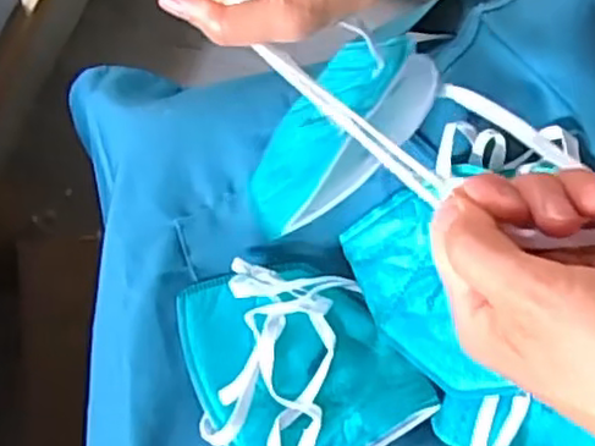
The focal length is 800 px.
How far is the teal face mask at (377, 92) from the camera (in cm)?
39.6
